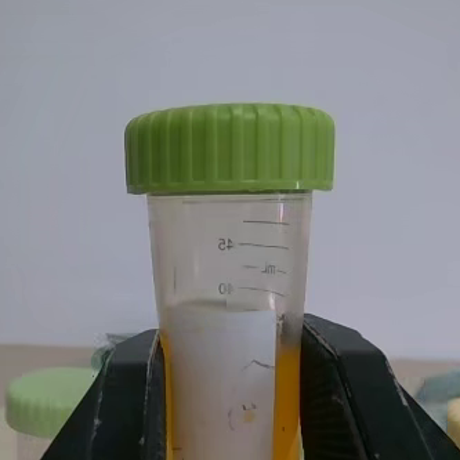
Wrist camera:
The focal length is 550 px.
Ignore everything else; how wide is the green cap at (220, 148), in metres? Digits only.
0.012
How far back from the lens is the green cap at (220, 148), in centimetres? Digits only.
7.4
